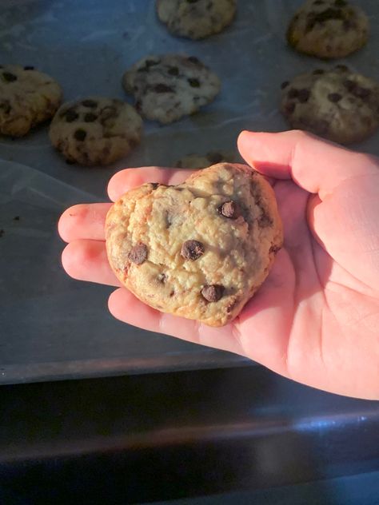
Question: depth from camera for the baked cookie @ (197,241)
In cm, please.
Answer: Approximately 34.5 cm.

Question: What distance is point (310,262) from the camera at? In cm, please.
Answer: Approximately 38.6 cm.

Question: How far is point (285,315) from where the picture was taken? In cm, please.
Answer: Approximately 37.5 cm.

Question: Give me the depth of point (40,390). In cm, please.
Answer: Approximately 41.7 cm.

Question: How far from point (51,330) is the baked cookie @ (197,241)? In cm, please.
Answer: Approximately 13.5 cm.

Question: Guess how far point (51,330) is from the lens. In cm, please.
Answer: Approximately 44.5 cm.

